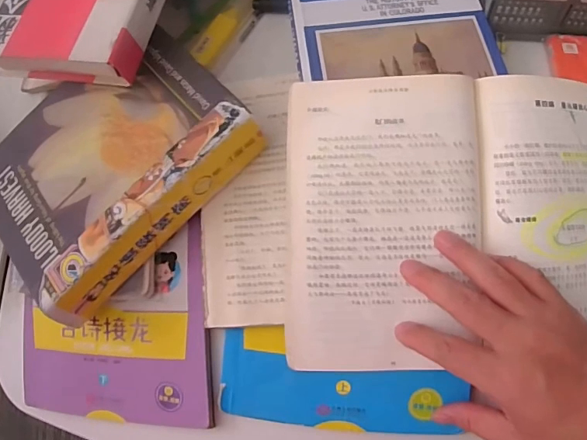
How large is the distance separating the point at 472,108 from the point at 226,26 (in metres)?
0.242

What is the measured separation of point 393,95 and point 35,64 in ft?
0.931

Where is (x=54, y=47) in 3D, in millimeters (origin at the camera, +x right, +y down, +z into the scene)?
(-193, -125, 323)

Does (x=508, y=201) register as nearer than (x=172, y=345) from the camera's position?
Yes

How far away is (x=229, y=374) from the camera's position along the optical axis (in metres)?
0.339

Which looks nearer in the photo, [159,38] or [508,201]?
[508,201]

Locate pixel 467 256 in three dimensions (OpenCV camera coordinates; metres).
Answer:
(0.110, 0.025, 0.292)

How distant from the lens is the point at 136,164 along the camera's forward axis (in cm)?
33.2

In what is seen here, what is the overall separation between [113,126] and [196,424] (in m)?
0.232

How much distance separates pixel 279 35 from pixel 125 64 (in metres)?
0.164

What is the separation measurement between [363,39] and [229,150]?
5.58 inches

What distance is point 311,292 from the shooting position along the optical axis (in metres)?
0.328

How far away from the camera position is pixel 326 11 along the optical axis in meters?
0.373

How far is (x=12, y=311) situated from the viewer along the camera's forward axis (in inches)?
14.89

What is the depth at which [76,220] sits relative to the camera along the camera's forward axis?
1.067 ft

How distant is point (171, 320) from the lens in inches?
13.98

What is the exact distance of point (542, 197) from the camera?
0.971 feet

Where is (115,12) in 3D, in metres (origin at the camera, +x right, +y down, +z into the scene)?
(-0.141, -0.151, 0.320)

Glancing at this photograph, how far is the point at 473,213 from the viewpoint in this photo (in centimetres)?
30.9

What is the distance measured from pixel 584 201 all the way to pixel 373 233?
0.509 ft
